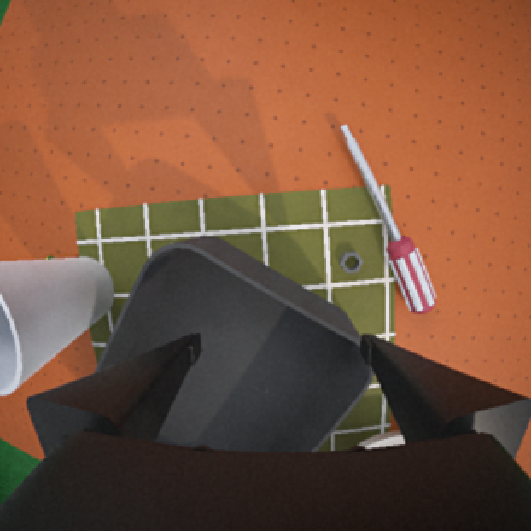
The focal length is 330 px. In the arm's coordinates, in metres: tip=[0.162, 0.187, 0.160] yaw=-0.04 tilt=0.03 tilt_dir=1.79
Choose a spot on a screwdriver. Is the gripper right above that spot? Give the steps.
Screwdriver: pixel (398, 246)
Going straight down, the gripper lands at: (281, 307)
Error right in the picture ≈ 0.071 m
Error up in the picture ≈ 0.041 m
Picture right, in the arm's axes = (cos(yaw), sin(yaw)) = (cos(-0.04), sin(-0.04)) = (0.999, -0.040)
Picture up, in the arm's axes = (-sin(yaw), cos(yaw)) = (0.040, 0.999)
Move = error right × picture right + error up × picture up = 0.071 × (0.999, -0.040) + 0.041 × (0.040, 0.999) = (0.073, 0.038) m
Target = tip + move = (0.162, 0.187) + (0.073, 0.038) = (0.235, 0.225) m
Length of the move = √(0.073² + 0.038²) = 0.082 m
Lined up (within 0.02 m)? 0.082 ≥ 0.02, so no
